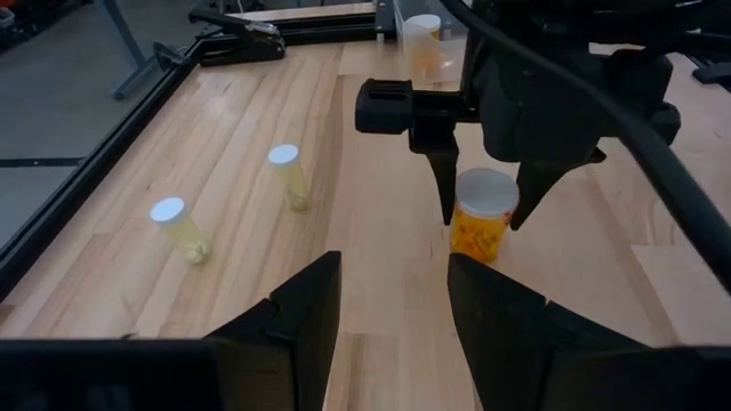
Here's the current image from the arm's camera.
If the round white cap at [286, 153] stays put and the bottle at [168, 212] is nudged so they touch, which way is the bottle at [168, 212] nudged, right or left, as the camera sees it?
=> right
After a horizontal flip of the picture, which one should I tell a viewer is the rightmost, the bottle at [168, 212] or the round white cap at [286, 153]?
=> the bottle
